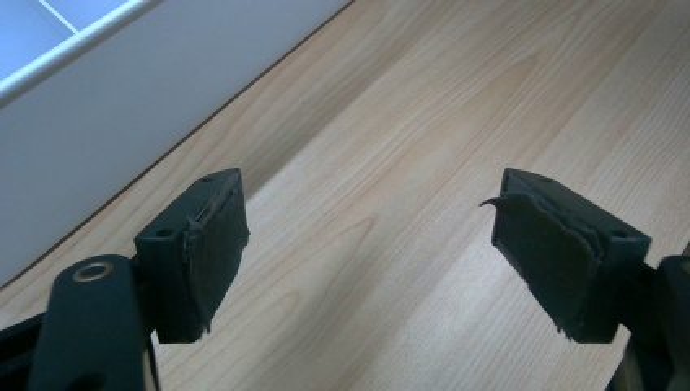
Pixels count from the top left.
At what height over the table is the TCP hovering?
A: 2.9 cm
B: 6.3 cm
B
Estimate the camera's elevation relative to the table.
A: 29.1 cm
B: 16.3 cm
B
